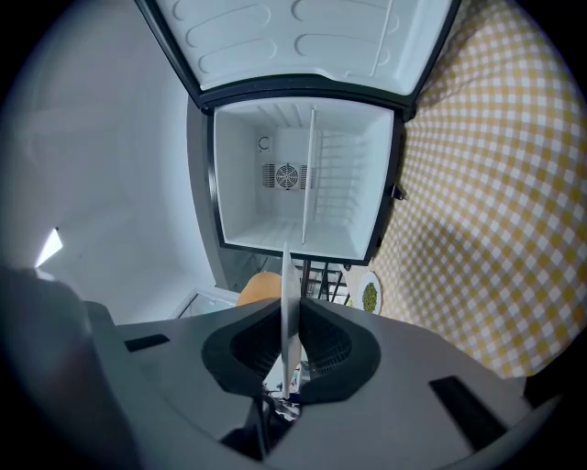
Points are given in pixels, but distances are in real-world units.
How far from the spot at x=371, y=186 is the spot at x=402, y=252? ~183 mm
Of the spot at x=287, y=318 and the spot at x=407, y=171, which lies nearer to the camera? the spot at x=287, y=318
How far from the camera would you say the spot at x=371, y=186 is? ~330 mm
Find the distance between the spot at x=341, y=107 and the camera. ~239 mm
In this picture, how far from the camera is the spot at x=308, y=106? ~249 mm
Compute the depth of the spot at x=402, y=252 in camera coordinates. ~258 mm
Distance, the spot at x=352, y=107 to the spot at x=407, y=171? ~186 mm
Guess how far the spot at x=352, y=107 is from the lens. ~230 mm
